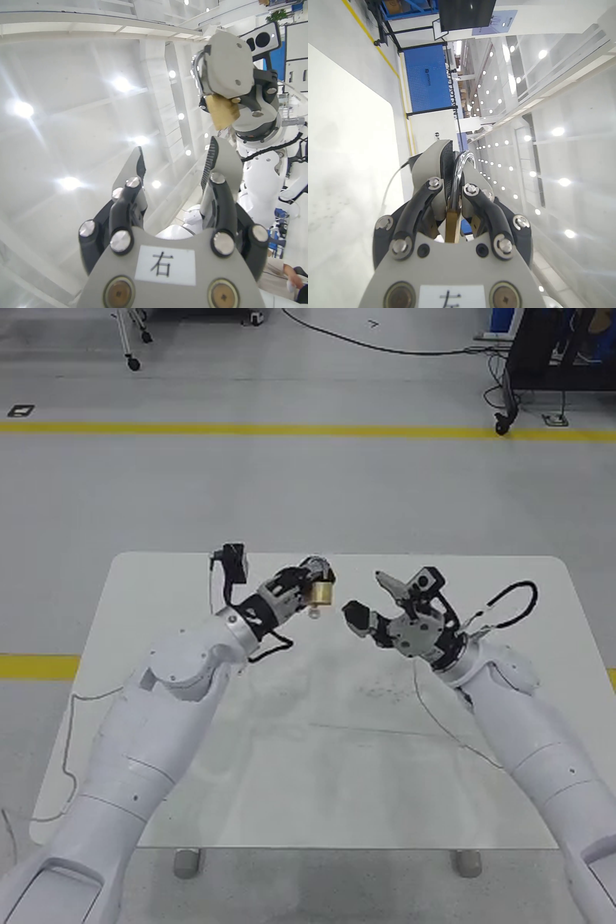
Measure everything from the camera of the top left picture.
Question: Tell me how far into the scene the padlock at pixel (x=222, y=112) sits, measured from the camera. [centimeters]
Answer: 11.7

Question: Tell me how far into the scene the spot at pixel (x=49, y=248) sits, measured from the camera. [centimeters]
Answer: 327.2

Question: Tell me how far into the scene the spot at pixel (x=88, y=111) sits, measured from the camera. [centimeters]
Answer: 336.6

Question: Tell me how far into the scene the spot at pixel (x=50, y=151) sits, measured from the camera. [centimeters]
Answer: 299.0

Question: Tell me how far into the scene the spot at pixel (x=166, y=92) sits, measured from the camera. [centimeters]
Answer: 447.9

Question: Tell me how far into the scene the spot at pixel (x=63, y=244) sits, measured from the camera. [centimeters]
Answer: 348.5

